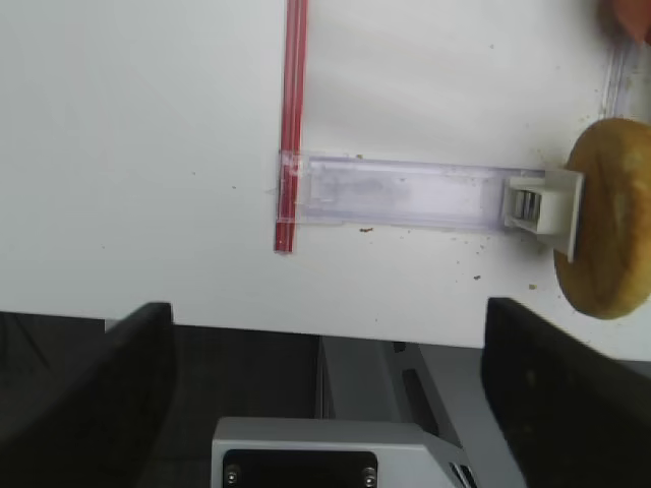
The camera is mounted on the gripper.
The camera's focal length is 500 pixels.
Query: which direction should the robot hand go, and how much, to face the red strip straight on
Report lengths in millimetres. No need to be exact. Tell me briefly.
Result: Getting the TCP in line with the red strip takes 17mm left and 28mm up.
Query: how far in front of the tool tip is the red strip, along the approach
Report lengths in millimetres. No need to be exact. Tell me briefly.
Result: The gripper's remaining advance to be level with the red strip is 162mm.
